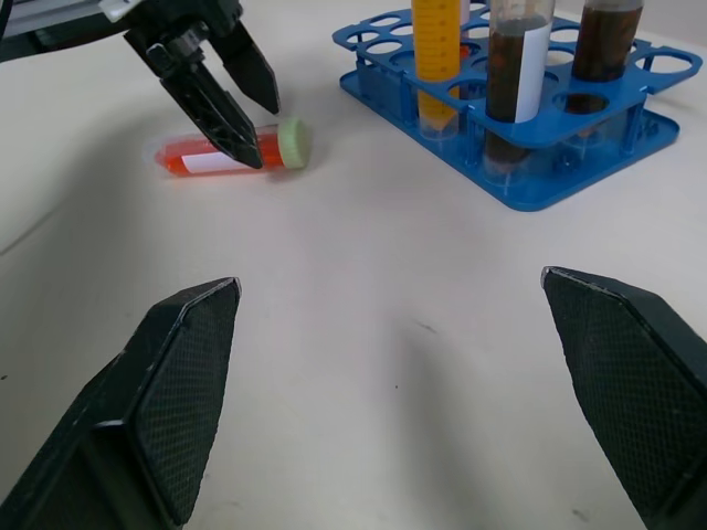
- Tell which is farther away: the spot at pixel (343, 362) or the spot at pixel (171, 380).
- the spot at pixel (343, 362)
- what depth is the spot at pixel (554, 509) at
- 125 mm
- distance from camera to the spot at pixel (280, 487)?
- 148 mm
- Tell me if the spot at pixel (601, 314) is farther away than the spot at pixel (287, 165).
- no
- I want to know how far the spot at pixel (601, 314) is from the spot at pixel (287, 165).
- 234 mm
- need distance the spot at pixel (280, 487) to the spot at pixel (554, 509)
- 86 mm
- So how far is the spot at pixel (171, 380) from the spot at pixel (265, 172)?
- 245 mm
